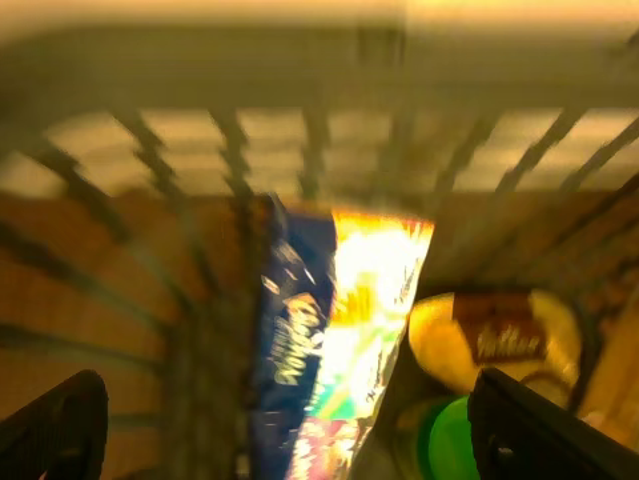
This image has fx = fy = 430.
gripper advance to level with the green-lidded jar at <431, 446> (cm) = 11
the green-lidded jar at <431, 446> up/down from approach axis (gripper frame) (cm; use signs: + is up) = -15
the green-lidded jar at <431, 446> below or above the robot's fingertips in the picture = below
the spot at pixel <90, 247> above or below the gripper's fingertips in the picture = above
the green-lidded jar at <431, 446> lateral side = right
